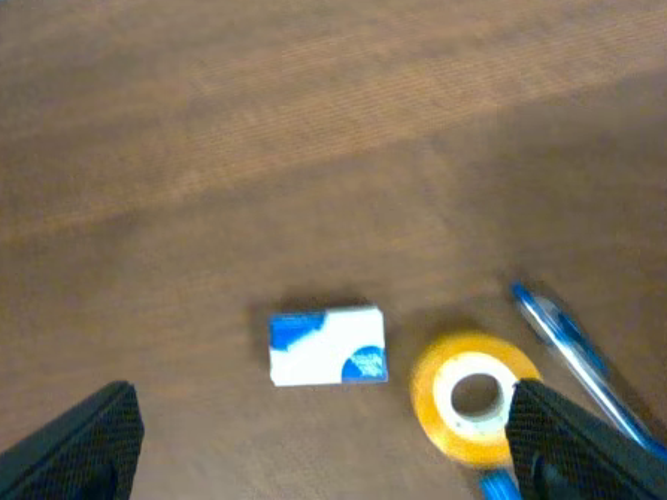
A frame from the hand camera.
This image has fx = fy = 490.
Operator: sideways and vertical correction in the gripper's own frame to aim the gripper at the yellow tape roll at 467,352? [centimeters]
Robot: right 6.1 cm, then down 6.9 cm
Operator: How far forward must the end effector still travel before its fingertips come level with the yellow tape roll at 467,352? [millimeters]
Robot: about 97 mm
